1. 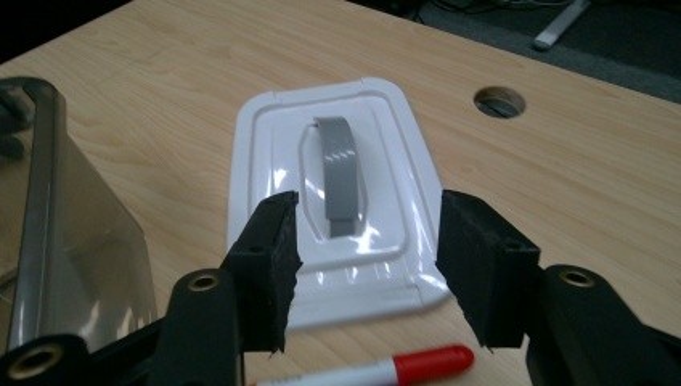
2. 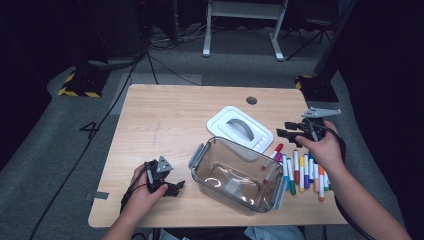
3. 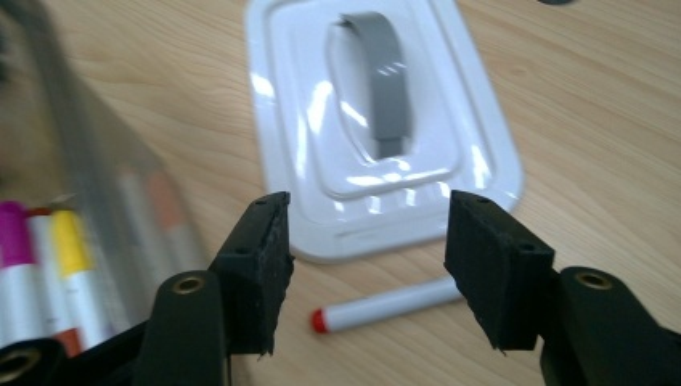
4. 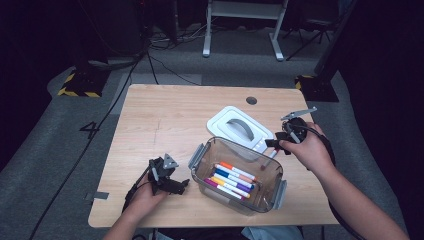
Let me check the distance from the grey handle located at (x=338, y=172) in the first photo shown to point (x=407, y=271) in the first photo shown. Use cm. 8.4cm
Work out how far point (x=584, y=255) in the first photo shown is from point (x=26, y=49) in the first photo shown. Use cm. 75.2cm
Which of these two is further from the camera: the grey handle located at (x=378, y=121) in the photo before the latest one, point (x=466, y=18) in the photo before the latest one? point (x=466, y=18) in the photo before the latest one
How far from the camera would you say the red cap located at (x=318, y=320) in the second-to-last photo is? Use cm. 20.2cm
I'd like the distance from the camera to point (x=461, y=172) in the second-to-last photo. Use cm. 23.3cm
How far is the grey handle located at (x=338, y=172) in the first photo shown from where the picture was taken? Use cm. 25.2cm
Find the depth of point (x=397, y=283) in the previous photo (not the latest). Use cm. 22.0cm
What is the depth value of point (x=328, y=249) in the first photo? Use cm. 25.3cm
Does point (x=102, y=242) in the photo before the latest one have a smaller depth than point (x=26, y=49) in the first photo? yes
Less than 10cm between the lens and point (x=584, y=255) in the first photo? no
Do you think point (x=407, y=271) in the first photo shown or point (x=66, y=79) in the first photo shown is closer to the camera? point (x=407, y=271) in the first photo shown
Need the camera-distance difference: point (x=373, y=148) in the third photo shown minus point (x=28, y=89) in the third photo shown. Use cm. -5.2cm
